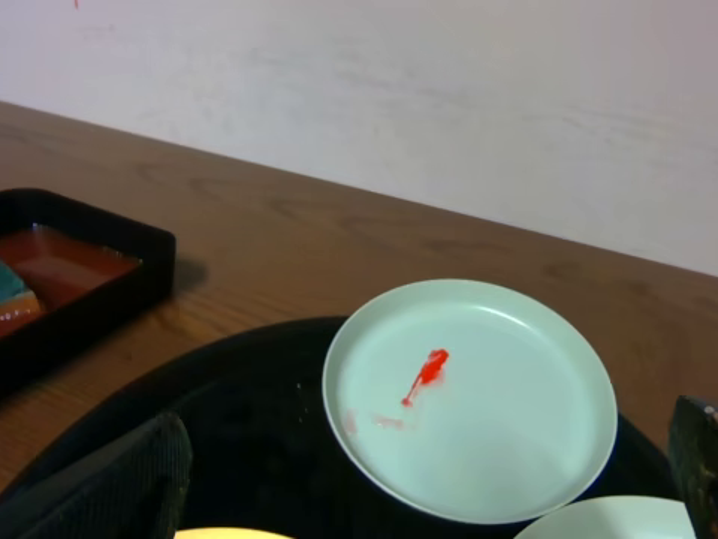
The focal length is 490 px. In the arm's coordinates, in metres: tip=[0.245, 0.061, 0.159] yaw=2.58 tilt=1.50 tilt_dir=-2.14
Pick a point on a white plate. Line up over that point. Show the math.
White plate: pixel (489, 454)
Spot straight below the gripper: below the picture
Gap right in the picture ≈ 0.065 m
Gap up in the picture ≈ 0.134 m
Picture right, in the arm's axes = (cos(yaw), sin(yaw)) = (cos(2.58), sin(2.58)) = (-0.846, 0.533)
Picture up, in the arm's axes = (-sin(yaw), cos(yaw)) = (-0.533, -0.846)
Move = gap right * picture right + gap up * picture up = 0.065 * (-0.846, 0.533) + 0.134 * (-0.533, -0.846) = (-0.126, -0.079) m
Goal = tip + move = (0.245, 0.061) + (-0.126, -0.079) = (0.119, -0.018) m
Length of the move = sqrt((-0.126)^2 + (-0.079)^2) = 0.149 m
Lined up before the move (within 0.02 m)? 0.149 >= 0.02, so no
